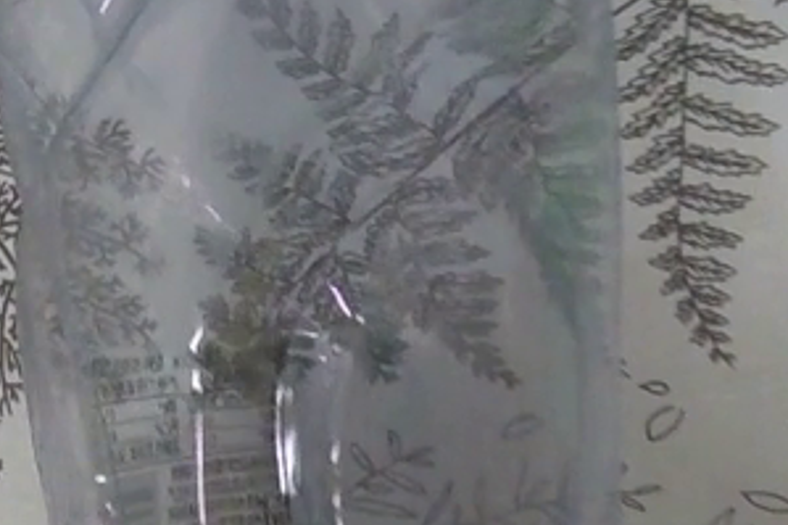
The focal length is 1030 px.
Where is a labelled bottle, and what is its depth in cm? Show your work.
Pixel: (299, 22)
Edges: (29, 390), (616, 353)
Size in the image = sqrt((616 - 29)^2 + (390 - 353)^2) = 588 px
Physical size: about 7.4 cm
Distance from the camera = focal length * physical size / size in the image = 1030 * 7.4 / 588 = 13.0 cm
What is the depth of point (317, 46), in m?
0.124
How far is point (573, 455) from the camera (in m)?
0.125
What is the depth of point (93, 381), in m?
0.131
